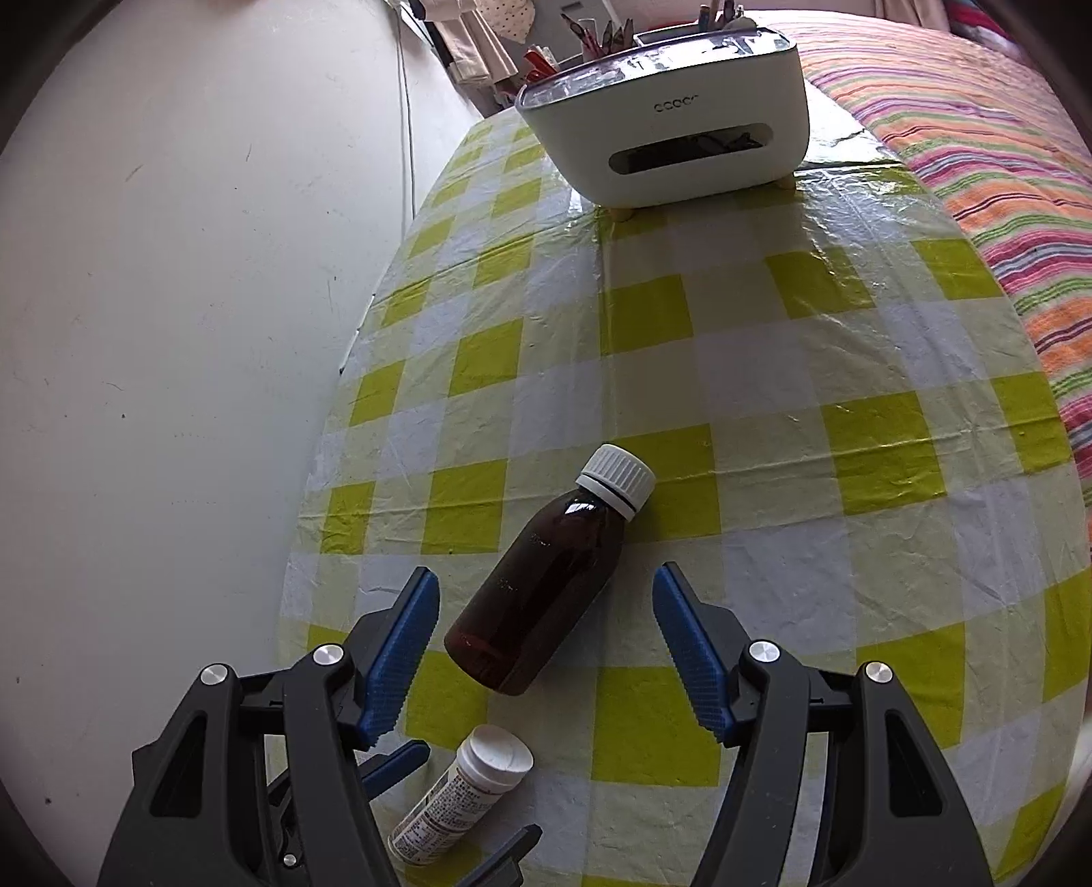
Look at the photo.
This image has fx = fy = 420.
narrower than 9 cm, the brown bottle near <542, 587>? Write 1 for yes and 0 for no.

1

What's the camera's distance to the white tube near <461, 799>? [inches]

Looks like 5.6 in.

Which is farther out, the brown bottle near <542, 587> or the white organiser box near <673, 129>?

That's the white organiser box.

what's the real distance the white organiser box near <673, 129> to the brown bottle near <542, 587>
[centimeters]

Roughly 27.8 cm in a straight line.

